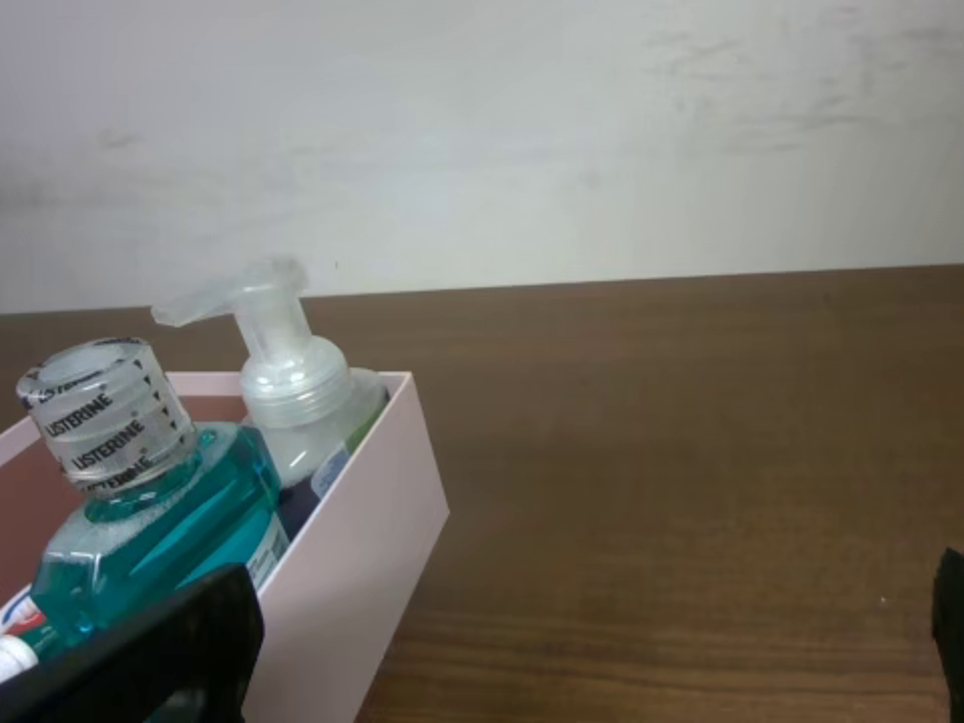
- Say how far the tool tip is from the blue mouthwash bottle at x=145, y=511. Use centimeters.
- The blue mouthwash bottle at x=145, y=511 is 14.6 centimeters away.
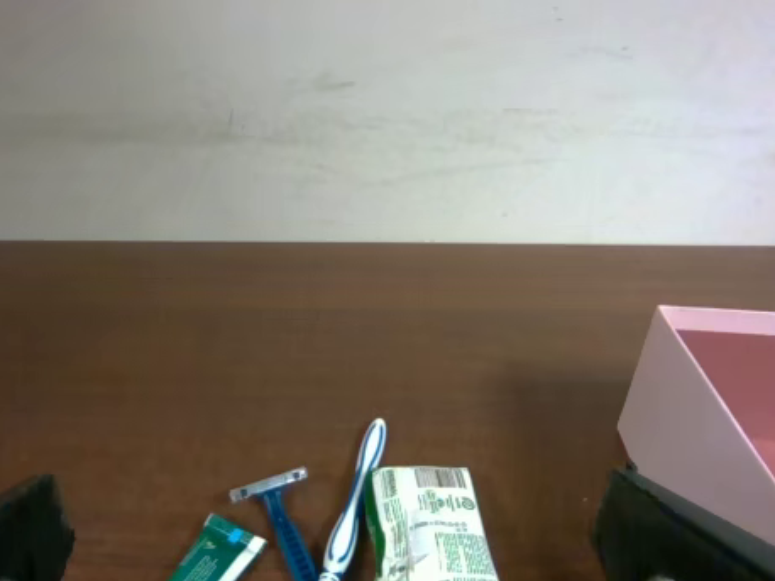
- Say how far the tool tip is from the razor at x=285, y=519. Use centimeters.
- The razor at x=285, y=519 is 21.5 centimeters away.
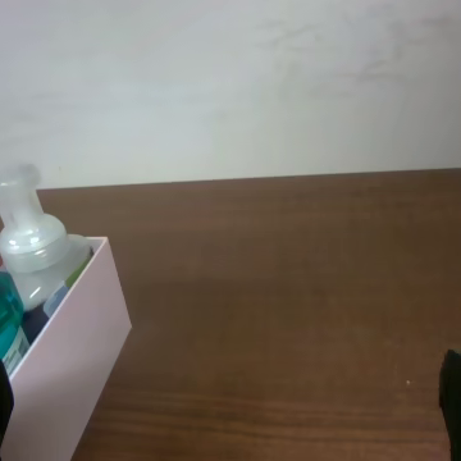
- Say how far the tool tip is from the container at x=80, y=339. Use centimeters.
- The container at x=80, y=339 is 20.4 centimeters away.
